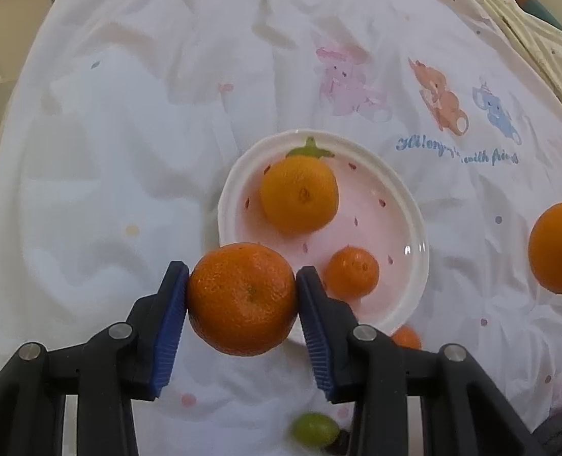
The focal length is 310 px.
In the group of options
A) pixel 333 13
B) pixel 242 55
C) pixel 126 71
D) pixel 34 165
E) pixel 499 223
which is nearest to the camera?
pixel 34 165

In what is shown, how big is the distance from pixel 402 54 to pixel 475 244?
293 millimetres

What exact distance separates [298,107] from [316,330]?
27.2 cm

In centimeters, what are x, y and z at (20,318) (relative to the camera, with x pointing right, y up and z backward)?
(-18.9, -7.5, -16.7)

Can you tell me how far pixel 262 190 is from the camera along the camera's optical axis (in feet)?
0.796

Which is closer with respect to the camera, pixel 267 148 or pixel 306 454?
pixel 306 454

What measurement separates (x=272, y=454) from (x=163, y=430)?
3.20 inches

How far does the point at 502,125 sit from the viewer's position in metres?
0.424

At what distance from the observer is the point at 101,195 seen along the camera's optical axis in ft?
0.669

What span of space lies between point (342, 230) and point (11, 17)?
825mm

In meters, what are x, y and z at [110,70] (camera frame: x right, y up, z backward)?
(-0.162, 0.150, -0.241)

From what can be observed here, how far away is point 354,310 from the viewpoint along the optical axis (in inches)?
10.12

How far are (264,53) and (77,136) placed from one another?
0.744ft

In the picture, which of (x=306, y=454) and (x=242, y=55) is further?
(x=242, y=55)

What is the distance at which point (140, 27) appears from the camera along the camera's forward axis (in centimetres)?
26.1

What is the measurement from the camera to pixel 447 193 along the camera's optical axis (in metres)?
0.326

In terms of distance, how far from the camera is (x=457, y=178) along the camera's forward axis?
33.9 cm

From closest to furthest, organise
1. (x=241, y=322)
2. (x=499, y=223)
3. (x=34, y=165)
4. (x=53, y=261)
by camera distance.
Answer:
(x=241, y=322)
(x=53, y=261)
(x=34, y=165)
(x=499, y=223)

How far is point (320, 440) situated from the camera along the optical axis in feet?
0.623

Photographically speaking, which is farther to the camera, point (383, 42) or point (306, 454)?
point (383, 42)

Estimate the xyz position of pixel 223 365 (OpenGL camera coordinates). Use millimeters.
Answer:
(-38, -99, -205)

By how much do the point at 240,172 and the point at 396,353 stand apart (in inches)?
7.96

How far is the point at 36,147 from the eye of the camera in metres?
0.204
